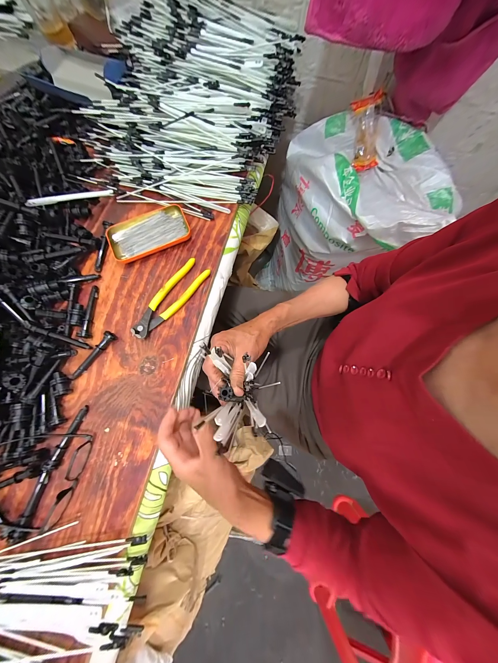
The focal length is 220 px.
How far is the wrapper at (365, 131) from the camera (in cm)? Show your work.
Edges: (369, 95), (360, 172)
True size across the line of sight ≈ 18.5 cm
Apparent size = √((369 - 360)² + (172 - 95)²) = 78 px
Depth = focal length · true size / apparent size = 220 · 18.5 / 78 = 52.2 cm
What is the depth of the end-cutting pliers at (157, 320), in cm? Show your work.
Edges: (137, 338), (207, 269)
True size across the line of sight ≈ 17.2 cm
Apparent size = √((207 - 137)² + (338 - 269)²) = 98 px
Depth = focal length · true size / apparent size = 220 · 17.2 / 98 = 38.6 cm
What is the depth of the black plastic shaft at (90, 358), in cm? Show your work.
Edges: (113, 333), (69, 378)
True size across the line of sight ≈ 10.2 cm
Apparent size = √((113 - 69)² + (378 - 333)²) = 63 px
Depth = focal length · true size / apparent size = 220 · 10.2 / 63 = 35.6 cm
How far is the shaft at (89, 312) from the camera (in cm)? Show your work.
Edges: (92, 285), (83, 338)
True size across the line of sight ≈ 9.3 cm
Apparent size = √((92 - 83)² + (338 - 285)²) = 54 px
Depth = focal length · true size / apparent size = 220 · 9.3 / 54 = 37.9 cm
